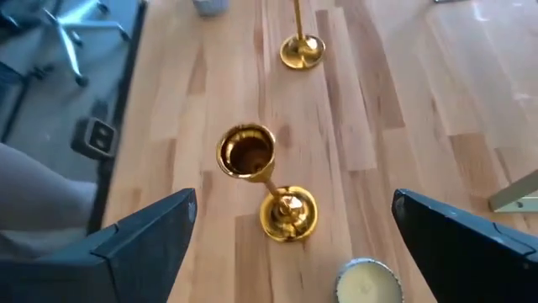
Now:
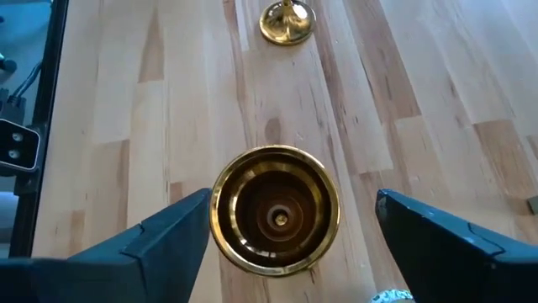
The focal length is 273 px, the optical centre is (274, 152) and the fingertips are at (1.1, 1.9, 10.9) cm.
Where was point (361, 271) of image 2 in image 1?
[342, 243]
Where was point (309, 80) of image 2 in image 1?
[316, 97]
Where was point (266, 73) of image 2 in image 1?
[282, 91]
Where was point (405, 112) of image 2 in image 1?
[391, 124]
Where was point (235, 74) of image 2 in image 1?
[259, 91]
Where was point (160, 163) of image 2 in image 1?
[197, 157]
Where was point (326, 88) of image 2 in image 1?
[328, 103]
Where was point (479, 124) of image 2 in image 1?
[454, 136]
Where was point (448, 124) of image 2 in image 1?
[426, 135]
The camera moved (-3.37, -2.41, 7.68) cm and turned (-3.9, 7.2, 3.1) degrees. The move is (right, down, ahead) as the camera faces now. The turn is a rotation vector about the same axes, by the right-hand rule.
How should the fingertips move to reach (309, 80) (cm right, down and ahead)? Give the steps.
Same point in image 1: (316, 97)
Lens distortion: small
With the camera's turn undone = (316, 97) rotated by (3.9, -7.2, -3.1) degrees = (278, 77)
Parallax in x = 278 - 309 = -31 px
Pixels from centre = 278 - 274 = 4 px
Depth = (focal length * move right - pixels from centre * move ahead) / parallax = (273 * (-3.37) - 4 * 7.68) / (-31) = (-920.01 - 30.72) / (-31) = -950.73 / (-31) = 30.7 cm
Right of the camera = (x - centre x) * depth / focal length = (309 - 274) * 30.7 / 273 = 3.9 cm
Down from the camera = (y - centre y) * depth / focal length = (80 - 152) * 30.7 / 273 = -8.1 cm
From the fingertips = (right, down, depth) - fingertips = (3.9, -8.1, 30.7) - (1.1, 1.9, 10.9) = (2.8, -10.0, 19.8) cm
Between the fingers? no
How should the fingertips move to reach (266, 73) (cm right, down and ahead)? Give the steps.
Same point in image 1: (282, 91)
Lens distortion: small
With the camera's turn undone = (282, 91) rotated by (3.9, -7.2, -3.1) degrees = (244, 71)
Parallax in x = 244 - 266 = -22 px
Pixels from centre = 244 - 274 = -30 px
Depth = (focal length * move right - pixels from centre * move ahead) / parallax = (273 * (-3.37) - (-30) * 7.68) / (-22) = (-920.01 - (-230.4)) / (-22) = -689.61 / (-22) = 31.3 cm
Right of the camera = (x - centre x) * depth / focal length = (266 - 274) * 31.3 / 273 = -0.9 cm
Down from the camera = (y - centre y) * depth / focal length = (73 - 152) * 31.3 / 273 = -9.1 cm
From the fingertips = (right, down, depth) - fingertips = (-0.9, -9.1, 31.3) - (1.1, 1.9, 10.9) = (-2.0, -11.0, 20.4) cm
Between the fingers? no
